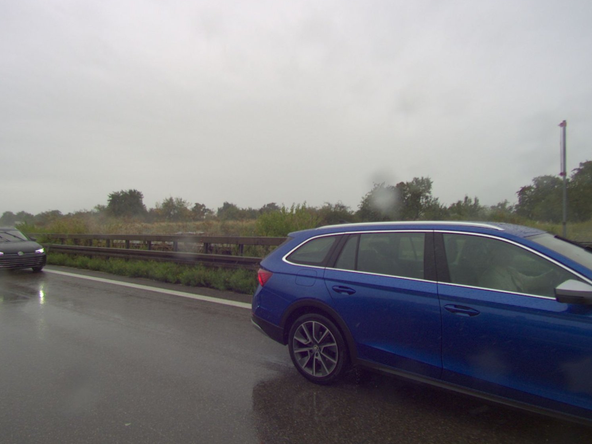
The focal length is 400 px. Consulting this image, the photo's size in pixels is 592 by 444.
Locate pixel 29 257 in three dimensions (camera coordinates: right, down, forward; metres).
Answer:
(-8.60, 1.11, 12.11)

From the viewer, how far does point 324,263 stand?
431 centimetres

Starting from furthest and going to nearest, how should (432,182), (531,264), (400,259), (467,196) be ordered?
1. (432,182)
2. (467,196)
3. (400,259)
4. (531,264)

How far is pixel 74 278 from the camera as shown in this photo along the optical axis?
35.7ft

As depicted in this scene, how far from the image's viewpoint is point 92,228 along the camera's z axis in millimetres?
15179

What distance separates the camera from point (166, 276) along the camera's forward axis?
33.1ft

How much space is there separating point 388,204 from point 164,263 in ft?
219

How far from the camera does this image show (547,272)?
272 cm

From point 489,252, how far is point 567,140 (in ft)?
16.7

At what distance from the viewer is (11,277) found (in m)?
11.7

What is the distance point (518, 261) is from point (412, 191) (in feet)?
228

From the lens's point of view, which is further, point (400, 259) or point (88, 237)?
point (88, 237)

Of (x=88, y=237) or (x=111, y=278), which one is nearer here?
(x=111, y=278)

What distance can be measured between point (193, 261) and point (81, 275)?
449 centimetres

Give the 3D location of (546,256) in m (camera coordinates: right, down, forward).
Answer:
(1.78, 0.23, 3.00)

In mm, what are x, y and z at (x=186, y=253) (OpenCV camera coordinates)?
(-3329, 927, 11808)

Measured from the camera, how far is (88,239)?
46.4 ft

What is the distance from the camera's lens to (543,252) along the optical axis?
10.4ft

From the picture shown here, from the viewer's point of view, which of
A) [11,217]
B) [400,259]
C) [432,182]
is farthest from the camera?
[432,182]

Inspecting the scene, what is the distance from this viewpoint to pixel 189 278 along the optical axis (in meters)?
9.55

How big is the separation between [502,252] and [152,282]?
371 inches

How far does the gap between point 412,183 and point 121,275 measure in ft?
216

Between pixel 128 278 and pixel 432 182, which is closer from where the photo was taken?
pixel 128 278
